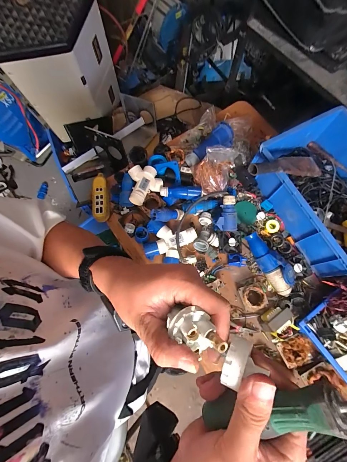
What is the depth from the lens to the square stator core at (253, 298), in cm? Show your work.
Edge pixels: (249, 285), (258, 310)
True size across the view ≈ 9.0 cm
Size in pixels = √((258 - 249)² + (310 - 285)²) = 27 px
Focal length ≈ 230 px
Depth = focal length · true size / size in pixels = 230 · 9.0 / 27 = 76.7 cm
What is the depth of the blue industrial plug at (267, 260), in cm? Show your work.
Edge pixels: (250, 234), (291, 292)
True size across the view ≈ 23.9 cm
Size in pixels = √((291 - 250)² + (292 - 234)²) = 71 px
Depth = focal length · true size / size in pixels = 230 · 23.9 / 71 = 77.4 cm
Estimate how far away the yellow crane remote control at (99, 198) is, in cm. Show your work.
Edge pixels: (101, 173), (101, 222)
True size across the view ≈ 18.6 cm
Size in pixels = 222 - 173 = 49 px
Depth = focal length · true size / size in pixels = 230 · 18.6 / 49 = 87.3 cm
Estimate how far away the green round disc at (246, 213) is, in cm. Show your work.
Edge pixels: (246, 200), (246, 225)
True size across the view ≈ 9.2 cm
Size in pixels = 225 - 200 = 25 px
Depth = focal length · true size / size in pixels = 230 · 9.2 / 25 = 84.6 cm
